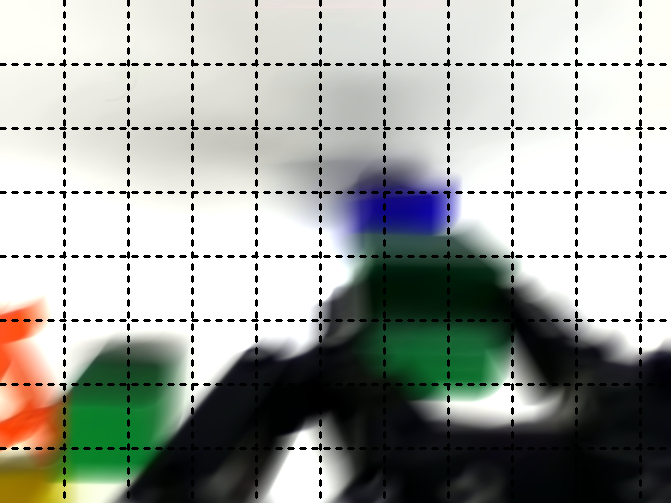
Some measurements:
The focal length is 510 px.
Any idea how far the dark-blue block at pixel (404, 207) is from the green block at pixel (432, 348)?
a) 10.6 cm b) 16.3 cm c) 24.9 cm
a
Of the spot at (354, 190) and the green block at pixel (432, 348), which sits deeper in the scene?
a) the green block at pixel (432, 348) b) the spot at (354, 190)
b
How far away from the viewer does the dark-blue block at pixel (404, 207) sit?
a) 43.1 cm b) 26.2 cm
b
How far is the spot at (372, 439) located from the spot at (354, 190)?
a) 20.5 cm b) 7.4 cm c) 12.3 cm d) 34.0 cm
a
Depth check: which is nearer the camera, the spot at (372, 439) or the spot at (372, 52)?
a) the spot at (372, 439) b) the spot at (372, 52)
a
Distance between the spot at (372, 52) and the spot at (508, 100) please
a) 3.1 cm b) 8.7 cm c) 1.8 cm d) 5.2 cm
b
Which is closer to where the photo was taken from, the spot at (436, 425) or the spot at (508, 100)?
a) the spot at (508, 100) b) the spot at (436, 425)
b
